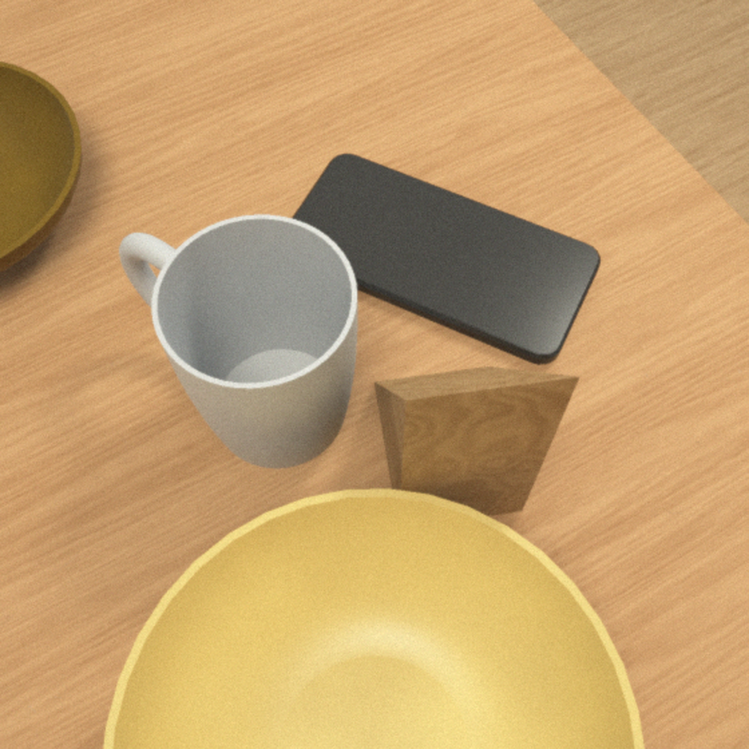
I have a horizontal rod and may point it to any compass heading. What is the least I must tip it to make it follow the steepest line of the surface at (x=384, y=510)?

69°.

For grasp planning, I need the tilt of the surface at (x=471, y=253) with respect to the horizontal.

0°.

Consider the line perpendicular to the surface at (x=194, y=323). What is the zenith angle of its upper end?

86°.

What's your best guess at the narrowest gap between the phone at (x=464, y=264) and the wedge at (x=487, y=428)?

0.9 cm.

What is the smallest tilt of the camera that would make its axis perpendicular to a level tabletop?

28°.

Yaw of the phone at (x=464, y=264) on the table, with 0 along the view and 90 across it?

63°.

